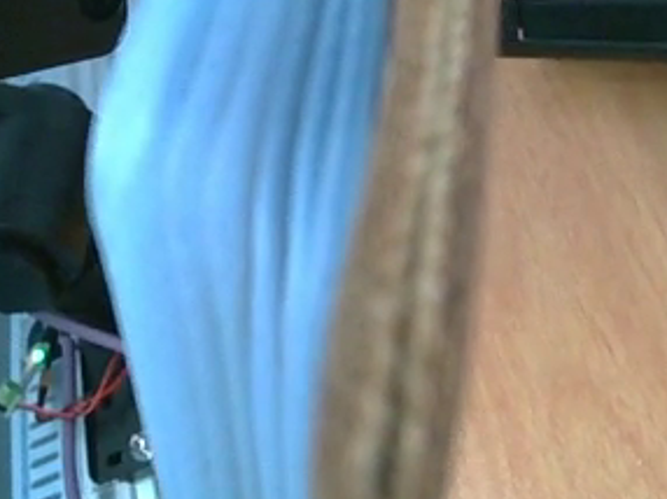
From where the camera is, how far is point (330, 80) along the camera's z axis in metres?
0.06

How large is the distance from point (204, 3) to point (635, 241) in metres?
0.36

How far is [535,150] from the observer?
43.4 cm

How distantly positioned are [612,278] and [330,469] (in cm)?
35.0

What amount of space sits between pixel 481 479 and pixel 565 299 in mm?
84

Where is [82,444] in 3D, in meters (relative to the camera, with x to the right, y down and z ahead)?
(-0.126, 0.097, 0.458)

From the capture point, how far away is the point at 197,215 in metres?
0.06

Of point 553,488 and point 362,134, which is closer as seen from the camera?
point 362,134

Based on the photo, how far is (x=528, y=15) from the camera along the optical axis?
16.42 inches

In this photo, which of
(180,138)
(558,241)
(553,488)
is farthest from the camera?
(558,241)

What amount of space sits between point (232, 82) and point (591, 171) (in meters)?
0.38

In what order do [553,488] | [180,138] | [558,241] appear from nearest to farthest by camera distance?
[180,138] < [553,488] < [558,241]

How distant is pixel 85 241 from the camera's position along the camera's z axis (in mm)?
388

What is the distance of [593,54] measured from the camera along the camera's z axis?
0.41 meters

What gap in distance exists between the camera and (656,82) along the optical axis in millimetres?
423

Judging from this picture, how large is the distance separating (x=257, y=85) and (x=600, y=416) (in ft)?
1.10

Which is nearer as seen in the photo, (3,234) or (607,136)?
(3,234)

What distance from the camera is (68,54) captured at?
0.16 meters

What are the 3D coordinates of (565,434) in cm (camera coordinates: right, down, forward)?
(9.2, 7.4, 37.0)

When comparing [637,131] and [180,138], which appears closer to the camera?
[180,138]

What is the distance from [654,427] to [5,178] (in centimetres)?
27.3

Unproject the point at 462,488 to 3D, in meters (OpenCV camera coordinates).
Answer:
(0.052, 0.097, 0.378)

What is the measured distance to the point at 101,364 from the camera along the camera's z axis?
46.7cm
